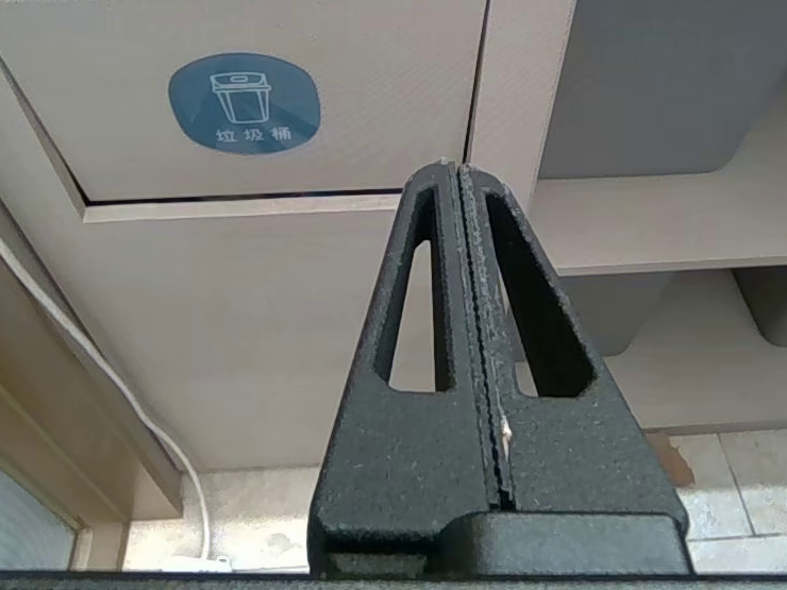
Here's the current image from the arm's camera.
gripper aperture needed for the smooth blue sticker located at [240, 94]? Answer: 9.9 cm.
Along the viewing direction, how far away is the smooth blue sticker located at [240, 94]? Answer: 46.4 cm.
